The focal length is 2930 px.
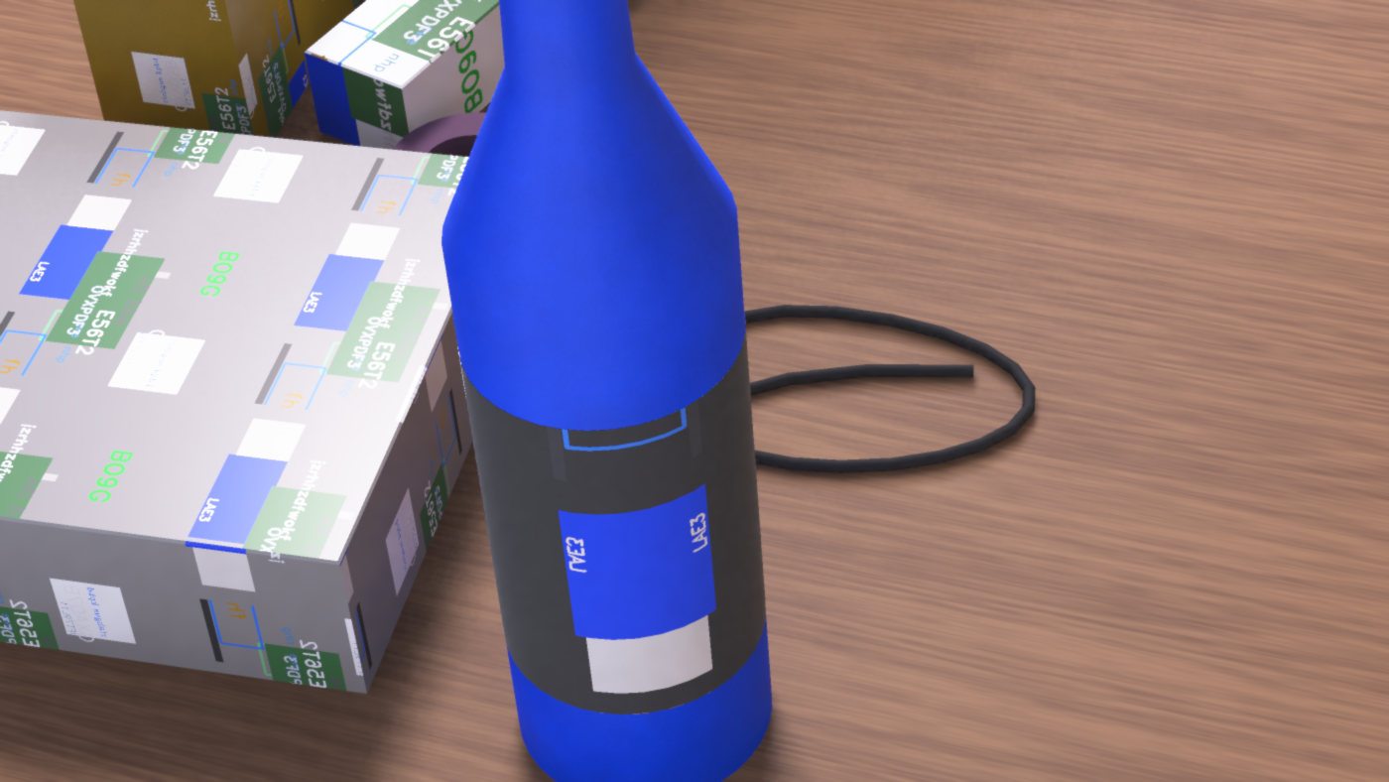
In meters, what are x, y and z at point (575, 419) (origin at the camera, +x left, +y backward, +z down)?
(0.030, -0.742, 0.007)

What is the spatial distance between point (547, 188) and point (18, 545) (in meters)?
0.253

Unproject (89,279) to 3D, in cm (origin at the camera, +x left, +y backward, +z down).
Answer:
(19.5, -94.5, -3.6)

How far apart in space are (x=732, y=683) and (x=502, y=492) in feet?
0.320

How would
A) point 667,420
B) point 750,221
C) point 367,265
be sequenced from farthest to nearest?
point 750,221
point 367,265
point 667,420

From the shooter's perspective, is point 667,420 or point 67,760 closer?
point 667,420

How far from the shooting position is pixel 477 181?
72.4cm

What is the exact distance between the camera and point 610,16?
691 millimetres

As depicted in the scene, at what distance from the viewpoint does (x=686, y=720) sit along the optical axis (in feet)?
2.706

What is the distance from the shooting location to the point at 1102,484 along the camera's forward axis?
3.046 feet

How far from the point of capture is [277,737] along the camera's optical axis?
0.874 metres

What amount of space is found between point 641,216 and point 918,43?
414 millimetres

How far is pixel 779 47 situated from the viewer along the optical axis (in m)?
1.110

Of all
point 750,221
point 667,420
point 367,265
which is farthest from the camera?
point 750,221

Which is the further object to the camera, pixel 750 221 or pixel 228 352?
pixel 750 221

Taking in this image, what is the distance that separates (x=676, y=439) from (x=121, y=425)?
0.724 feet

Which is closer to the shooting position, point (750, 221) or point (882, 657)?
point (882, 657)

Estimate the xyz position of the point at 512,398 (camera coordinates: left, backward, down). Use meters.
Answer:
(0.046, -0.745, 0.002)

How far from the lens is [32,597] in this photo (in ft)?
2.919

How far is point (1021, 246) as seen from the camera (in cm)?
101.6

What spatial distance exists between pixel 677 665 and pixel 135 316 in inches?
9.22

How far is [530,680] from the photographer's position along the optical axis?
2.721 feet

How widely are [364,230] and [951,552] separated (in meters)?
0.218
